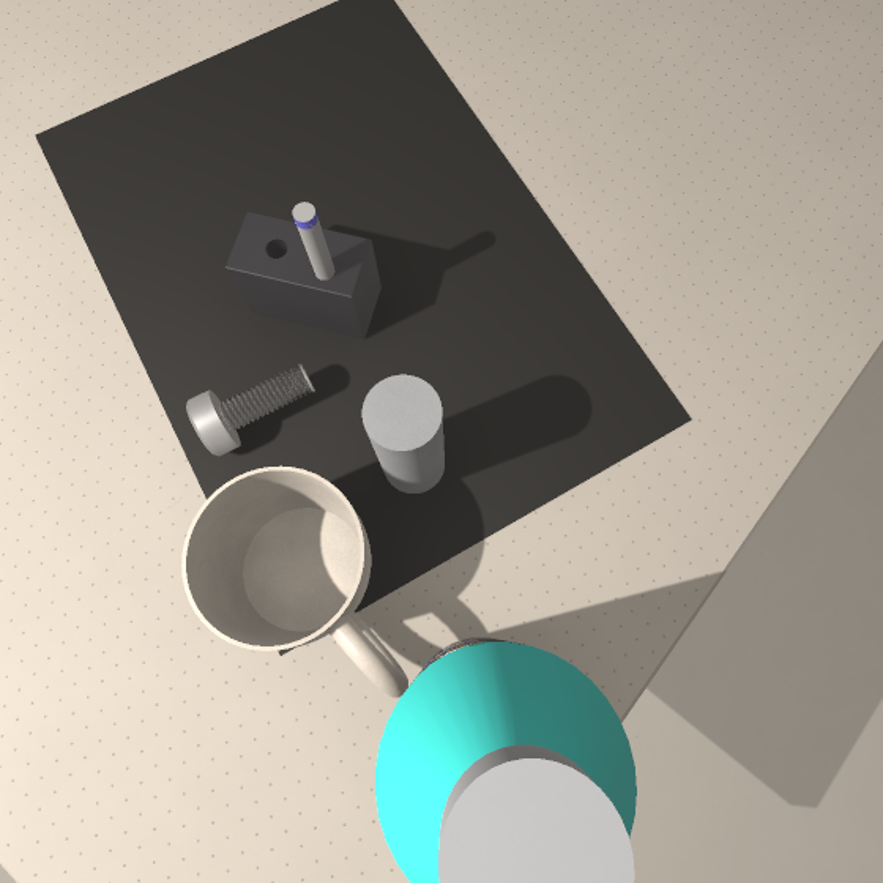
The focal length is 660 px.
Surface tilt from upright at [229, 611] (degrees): 6
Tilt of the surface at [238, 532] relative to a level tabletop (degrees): 81
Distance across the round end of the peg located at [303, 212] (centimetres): 0.9
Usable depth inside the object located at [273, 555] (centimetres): 5.5
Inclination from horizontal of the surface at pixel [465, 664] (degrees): 65
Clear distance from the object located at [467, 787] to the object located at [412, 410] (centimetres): 7.1
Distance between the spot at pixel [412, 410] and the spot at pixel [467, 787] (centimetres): 16.1
